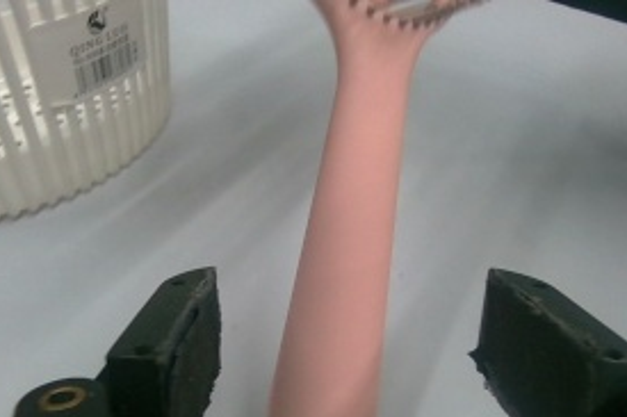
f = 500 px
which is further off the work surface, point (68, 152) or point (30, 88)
point (30, 88)

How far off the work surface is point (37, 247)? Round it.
0 inches

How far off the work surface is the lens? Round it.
6 inches

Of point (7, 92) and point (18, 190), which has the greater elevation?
point (7, 92)

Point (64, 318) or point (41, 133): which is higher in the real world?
point (41, 133)

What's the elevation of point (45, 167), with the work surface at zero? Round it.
1 inch

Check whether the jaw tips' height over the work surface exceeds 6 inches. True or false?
false

